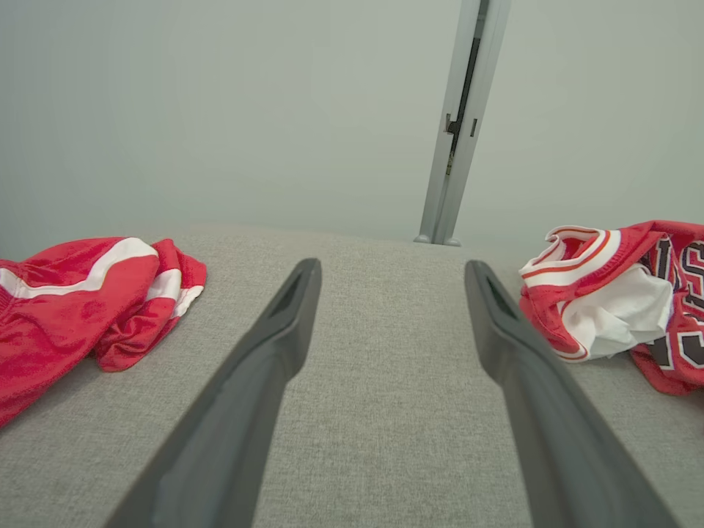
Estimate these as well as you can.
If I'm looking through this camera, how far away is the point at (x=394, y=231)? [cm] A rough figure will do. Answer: 79 cm
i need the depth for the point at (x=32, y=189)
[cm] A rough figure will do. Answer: 77 cm
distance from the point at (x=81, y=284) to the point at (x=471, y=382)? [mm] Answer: 319 mm
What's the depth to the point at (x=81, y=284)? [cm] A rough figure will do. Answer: 30 cm
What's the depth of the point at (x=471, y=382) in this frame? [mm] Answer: 259 mm
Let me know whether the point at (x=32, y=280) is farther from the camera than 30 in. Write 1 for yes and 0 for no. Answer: 0
